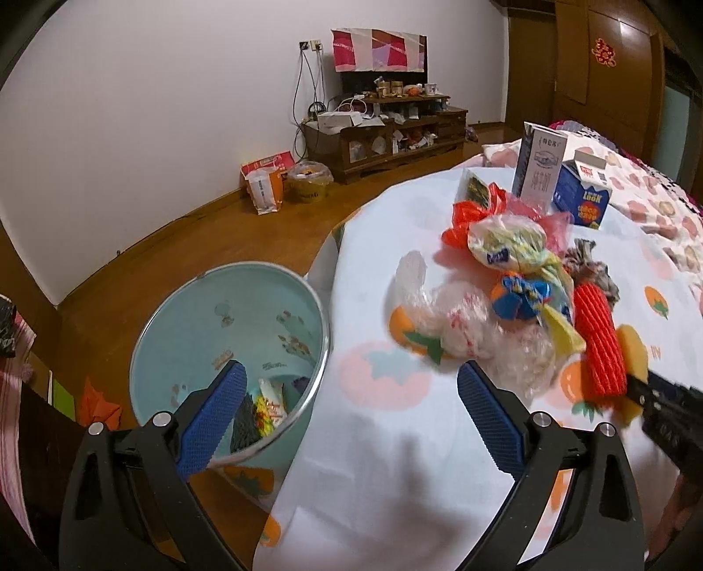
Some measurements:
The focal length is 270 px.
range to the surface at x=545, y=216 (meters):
0.23
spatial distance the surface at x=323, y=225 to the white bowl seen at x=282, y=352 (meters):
No white bowl visible.
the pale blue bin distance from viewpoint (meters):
0.28
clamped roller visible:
NO.
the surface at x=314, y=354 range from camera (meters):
0.36
